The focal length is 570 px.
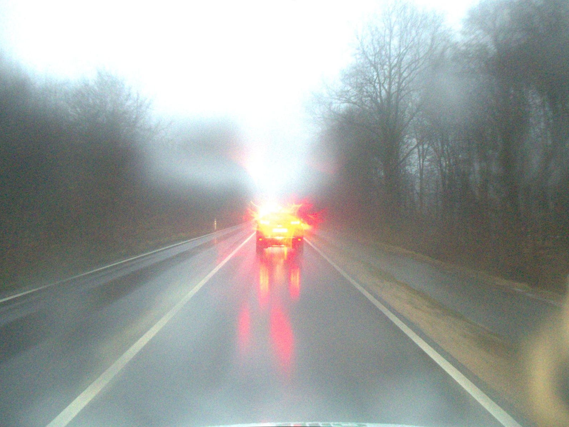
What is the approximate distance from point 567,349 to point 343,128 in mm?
37550

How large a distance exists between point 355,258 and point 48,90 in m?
23.2

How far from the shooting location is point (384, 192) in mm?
44271

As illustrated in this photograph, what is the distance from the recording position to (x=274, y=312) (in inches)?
783

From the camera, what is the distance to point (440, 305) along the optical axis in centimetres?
1006

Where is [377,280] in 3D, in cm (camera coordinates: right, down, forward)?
(219, 151, 1348)

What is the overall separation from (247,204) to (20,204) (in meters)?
10.1

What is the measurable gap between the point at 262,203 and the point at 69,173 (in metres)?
15.1

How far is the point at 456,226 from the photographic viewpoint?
27.6m

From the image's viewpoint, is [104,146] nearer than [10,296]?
No

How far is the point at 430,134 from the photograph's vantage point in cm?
2651

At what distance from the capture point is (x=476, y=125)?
940 inches

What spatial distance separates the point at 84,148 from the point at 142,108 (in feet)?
22.3

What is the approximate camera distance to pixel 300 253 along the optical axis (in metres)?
20.1

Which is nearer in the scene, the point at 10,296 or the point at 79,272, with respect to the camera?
the point at 10,296

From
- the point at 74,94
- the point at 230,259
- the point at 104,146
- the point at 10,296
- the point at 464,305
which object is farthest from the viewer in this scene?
the point at 104,146

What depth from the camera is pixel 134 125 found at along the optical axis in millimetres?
40491

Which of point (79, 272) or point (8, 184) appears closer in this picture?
point (79, 272)

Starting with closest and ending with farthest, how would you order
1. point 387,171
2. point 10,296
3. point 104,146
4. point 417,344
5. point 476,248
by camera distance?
1. point 417,344
2. point 10,296
3. point 476,248
4. point 104,146
5. point 387,171

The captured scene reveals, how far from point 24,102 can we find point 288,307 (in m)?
15.6

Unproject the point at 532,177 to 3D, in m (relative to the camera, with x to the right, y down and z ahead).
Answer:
(8.62, -1.20, 19.87)

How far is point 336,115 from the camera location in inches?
1636

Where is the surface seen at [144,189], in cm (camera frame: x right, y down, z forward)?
(-1049, -171, 4311)
